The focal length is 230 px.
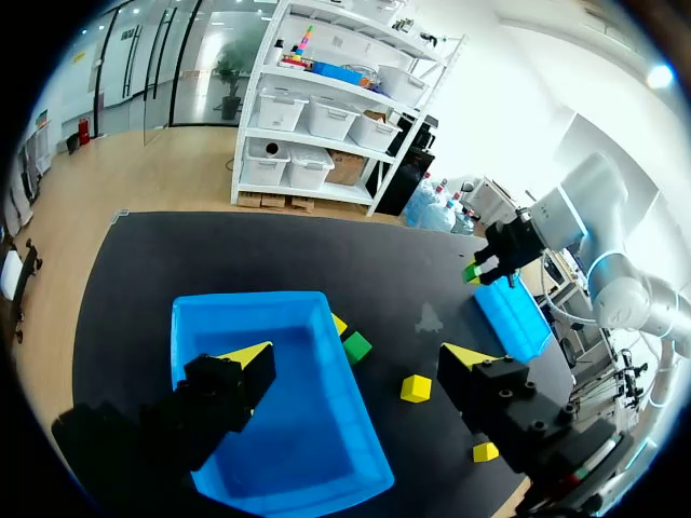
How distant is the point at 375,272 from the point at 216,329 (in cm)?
28.0

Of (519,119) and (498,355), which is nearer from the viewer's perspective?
(498,355)

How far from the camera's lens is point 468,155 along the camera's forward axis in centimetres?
235.3

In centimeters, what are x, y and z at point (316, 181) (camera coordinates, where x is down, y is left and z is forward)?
(-57.1, 27.2, 149.9)

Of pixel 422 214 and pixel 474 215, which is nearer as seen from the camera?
pixel 422 214

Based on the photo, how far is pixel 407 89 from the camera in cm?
110.5

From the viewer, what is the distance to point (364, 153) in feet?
4.637

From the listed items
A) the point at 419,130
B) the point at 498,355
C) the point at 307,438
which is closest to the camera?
the point at 307,438

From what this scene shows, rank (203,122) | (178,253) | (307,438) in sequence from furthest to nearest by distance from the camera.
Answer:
(203,122), (178,253), (307,438)

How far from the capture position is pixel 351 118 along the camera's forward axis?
120.1 cm

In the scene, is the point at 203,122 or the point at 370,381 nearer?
the point at 370,381

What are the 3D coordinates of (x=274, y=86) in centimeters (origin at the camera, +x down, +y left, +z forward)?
(-127.4, 58.4, 119.1)

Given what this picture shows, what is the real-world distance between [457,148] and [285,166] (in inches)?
78.54

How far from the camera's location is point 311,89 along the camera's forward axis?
1.297 m

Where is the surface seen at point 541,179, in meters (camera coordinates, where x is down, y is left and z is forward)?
(-1.370, -3.023, 2.592)

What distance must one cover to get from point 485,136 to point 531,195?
1.334m

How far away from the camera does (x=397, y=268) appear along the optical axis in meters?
0.446

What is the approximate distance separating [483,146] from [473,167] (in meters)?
0.335

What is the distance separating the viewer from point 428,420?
0.841 ft

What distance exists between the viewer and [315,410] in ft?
0.721

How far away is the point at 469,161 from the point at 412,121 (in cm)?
141.9

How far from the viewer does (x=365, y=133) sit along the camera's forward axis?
4.337 ft

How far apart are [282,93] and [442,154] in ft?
6.247
